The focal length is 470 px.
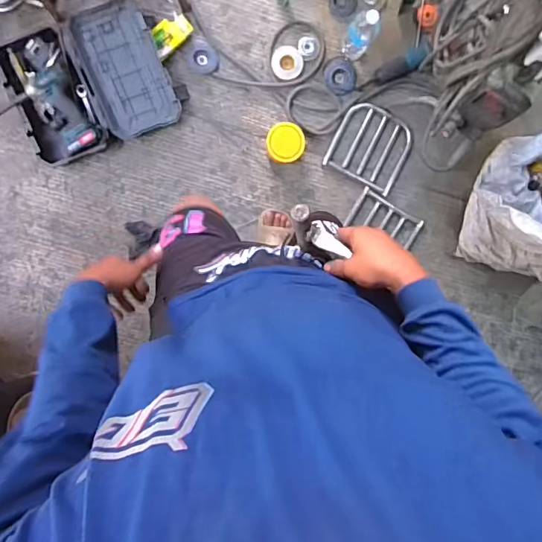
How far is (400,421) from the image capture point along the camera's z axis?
26.6 centimetres

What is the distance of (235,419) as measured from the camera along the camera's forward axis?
26.6 centimetres

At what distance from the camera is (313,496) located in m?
0.225

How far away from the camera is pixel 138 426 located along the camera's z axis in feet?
0.913

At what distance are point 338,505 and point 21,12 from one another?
5.615ft

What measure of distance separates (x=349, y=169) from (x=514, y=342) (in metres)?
0.862

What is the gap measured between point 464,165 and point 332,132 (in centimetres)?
44.2

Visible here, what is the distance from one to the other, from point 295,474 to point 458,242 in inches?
59.69

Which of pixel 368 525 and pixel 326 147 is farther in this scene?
pixel 326 147

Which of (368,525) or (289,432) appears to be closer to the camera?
(368,525)

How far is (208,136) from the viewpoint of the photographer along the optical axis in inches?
59.56

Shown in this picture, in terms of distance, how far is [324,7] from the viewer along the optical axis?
148.2 centimetres

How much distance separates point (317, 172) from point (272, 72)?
345 millimetres

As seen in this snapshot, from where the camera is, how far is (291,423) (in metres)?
0.264

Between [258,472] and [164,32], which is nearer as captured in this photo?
[258,472]

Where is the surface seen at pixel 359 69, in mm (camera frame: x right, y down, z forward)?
(282, -644, 1493)

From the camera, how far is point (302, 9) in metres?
1.476

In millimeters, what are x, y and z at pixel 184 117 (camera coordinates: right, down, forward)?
(-276, -490, 1488)

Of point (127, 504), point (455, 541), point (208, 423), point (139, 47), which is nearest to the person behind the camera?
point (455, 541)

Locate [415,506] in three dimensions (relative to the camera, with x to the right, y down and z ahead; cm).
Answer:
(6.8, 11.1, 22.0)

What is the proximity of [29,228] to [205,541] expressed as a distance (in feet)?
4.982

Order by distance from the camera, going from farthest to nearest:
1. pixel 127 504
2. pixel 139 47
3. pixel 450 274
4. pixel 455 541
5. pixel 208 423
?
1. pixel 450 274
2. pixel 139 47
3. pixel 208 423
4. pixel 127 504
5. pixel 455 541

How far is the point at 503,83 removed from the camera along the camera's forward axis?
1.105m
